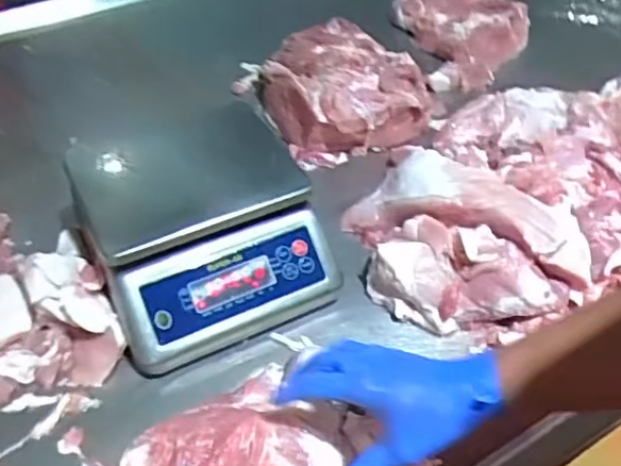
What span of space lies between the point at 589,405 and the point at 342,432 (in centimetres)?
21.3

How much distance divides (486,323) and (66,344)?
432 millimetres

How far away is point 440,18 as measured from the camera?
1081 mm

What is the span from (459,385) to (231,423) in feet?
0.642

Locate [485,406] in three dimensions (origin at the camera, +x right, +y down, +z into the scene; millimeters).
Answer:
(124, 123, 444)

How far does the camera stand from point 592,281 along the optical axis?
2.179 feet

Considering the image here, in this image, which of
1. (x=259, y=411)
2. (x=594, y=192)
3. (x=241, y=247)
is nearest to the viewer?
(x=259, y=411)

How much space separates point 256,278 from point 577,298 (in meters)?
0.337

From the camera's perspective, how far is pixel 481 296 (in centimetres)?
65.1

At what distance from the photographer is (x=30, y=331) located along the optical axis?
62.2 centimetres

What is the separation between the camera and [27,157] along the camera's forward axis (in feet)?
4.298

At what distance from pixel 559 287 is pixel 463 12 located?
0.600 m

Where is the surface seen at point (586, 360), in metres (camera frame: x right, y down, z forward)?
(0.186, 0.086, 0.423)

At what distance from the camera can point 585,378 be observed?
0.427 m

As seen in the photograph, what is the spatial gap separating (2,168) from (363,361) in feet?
3.571

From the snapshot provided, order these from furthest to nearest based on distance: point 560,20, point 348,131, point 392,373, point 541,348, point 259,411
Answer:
1. point 560,20
2. point 348,131
3. point 259,411
4. point 392,373
5. point 541,348

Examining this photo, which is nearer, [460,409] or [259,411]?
[460,409]

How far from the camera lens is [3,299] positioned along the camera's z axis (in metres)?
0.644

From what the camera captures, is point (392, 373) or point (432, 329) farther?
point (432, 329)

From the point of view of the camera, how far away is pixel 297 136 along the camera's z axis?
0.890 metres

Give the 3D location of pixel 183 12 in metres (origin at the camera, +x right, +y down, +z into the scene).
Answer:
(-0.272, -0.473, 1.351)

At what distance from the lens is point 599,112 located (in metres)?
0.848

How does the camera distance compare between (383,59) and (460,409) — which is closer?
(460,409)
